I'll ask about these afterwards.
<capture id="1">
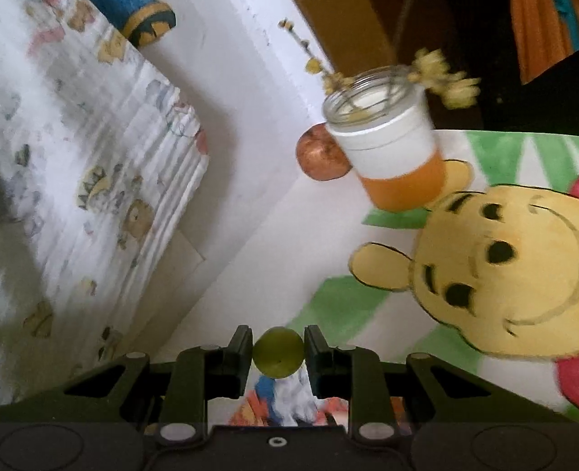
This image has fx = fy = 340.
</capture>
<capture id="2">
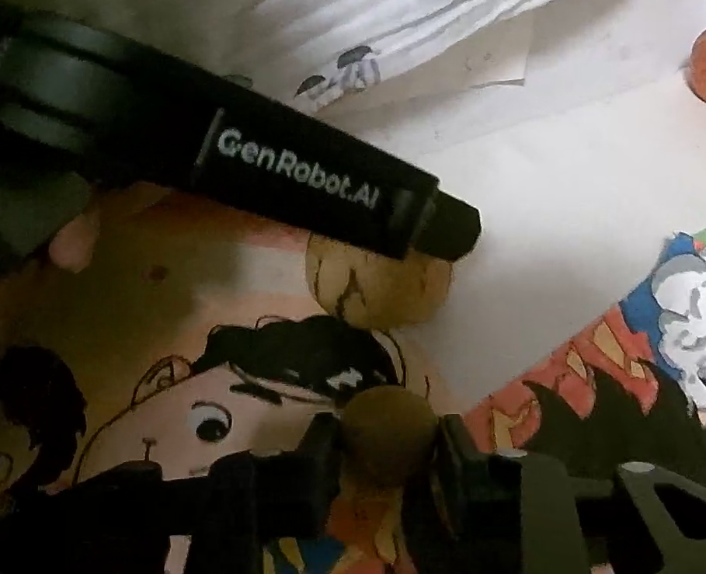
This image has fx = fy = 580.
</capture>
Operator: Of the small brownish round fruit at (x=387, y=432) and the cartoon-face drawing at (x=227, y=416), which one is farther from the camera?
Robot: The cartoon-face drawing, I'd say.
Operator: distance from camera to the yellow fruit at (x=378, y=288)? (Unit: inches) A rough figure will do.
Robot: The camera is 7 inches from the yellow fruit at (x=378, y=288).
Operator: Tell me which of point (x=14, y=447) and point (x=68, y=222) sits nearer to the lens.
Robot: Point (x=68, y=222) is in front.
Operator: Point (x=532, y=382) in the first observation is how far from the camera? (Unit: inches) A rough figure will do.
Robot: It's 6 inches away.
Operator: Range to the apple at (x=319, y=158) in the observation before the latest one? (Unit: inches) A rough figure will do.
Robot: About 14 inches from the camera.
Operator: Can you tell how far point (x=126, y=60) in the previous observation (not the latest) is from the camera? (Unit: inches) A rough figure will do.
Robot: The camera is 9 inches from point (x=126, y=60) in the previous observation (not the latest).
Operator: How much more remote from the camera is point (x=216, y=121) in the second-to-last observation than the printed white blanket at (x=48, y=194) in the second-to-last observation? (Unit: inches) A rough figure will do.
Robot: My estimate is 5 inches.
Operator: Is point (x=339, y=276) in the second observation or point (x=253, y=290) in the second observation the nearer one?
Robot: Point (x=339, y=276) in the second observation is closer.
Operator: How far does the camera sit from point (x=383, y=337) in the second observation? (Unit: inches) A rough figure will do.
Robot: It's roughly 8 inches from the lens.
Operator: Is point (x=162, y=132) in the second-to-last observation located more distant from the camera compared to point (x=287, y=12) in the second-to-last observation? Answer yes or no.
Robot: No
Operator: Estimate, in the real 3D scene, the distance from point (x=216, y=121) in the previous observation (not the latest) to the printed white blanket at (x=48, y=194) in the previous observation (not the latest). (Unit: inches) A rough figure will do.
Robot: approx 7 inches
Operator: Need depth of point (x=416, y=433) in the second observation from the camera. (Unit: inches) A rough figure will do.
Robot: 5 inches or so.
